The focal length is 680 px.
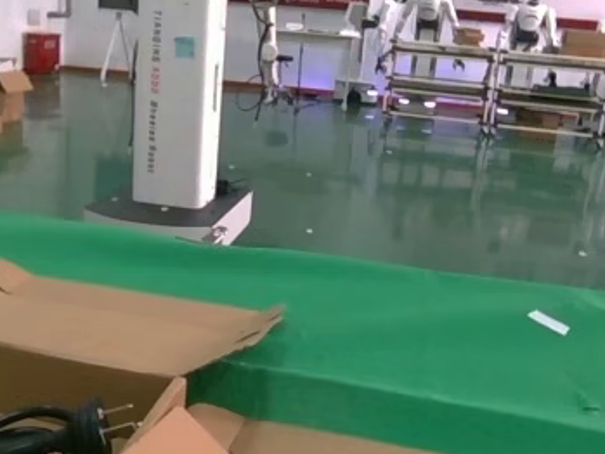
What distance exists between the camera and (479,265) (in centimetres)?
305.3

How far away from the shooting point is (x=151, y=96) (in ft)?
8.200

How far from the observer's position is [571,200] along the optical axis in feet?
13.513

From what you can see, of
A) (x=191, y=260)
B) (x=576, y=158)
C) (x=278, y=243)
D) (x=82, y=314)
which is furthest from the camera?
(x=576, y=158)

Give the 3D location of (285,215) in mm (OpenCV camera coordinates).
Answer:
(-90, -59, 3469)

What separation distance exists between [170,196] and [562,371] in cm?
216.7

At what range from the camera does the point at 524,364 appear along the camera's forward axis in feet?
1.937

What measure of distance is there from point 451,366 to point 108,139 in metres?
4.465

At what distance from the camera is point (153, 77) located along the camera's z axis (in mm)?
2475

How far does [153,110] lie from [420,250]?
1.390 meters

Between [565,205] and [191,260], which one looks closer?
[191,260]

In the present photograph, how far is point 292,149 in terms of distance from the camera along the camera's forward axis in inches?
188.51

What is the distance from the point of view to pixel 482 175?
178.52 inches

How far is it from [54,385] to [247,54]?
5.840 m

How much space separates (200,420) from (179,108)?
2155 millimetres

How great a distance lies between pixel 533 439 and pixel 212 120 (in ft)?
7.329

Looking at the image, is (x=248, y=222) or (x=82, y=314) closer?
(x=82, y=314)

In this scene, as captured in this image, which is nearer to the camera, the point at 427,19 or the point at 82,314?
the point at 82,314

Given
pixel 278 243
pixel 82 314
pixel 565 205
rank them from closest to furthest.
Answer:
pixel 82 314 < pixel 278 243 < pixel 565 205

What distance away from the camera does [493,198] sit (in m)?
4.071

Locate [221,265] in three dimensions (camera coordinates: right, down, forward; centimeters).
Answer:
(-9.2, 4.4, 76.7)

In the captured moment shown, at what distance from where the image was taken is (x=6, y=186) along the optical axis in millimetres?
3617

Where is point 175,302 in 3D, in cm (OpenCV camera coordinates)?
(-12.5, 7.4, 67.3)
